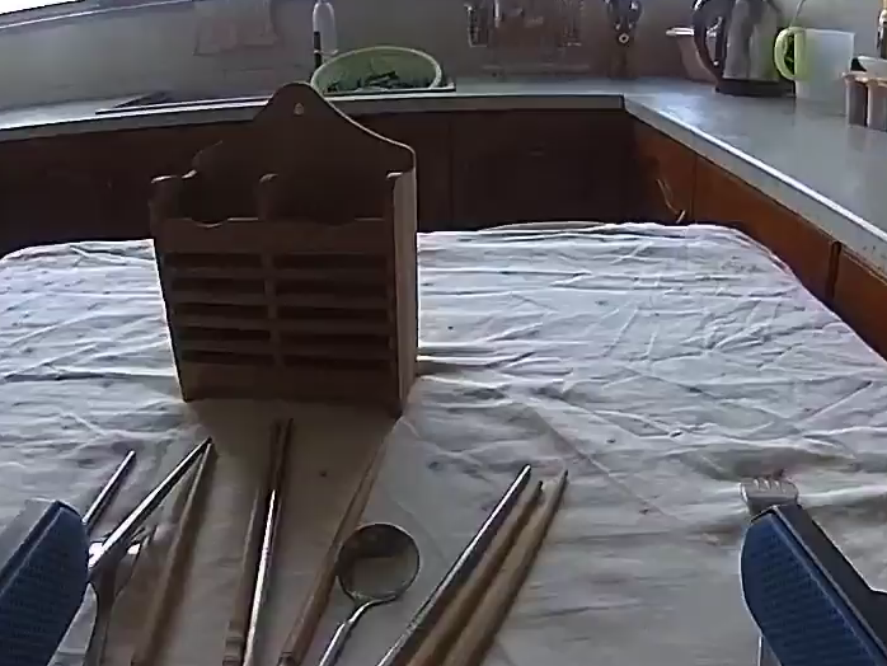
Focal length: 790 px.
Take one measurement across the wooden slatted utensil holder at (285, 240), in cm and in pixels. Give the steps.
Physical span ≈ 16.9 cm
Edge pixels: (283, 87), (283, 399)
Span in pixels = 399 − 87 = 312 px
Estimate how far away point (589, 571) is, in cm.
28.6
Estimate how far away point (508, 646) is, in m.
0.251
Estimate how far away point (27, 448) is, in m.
0.385
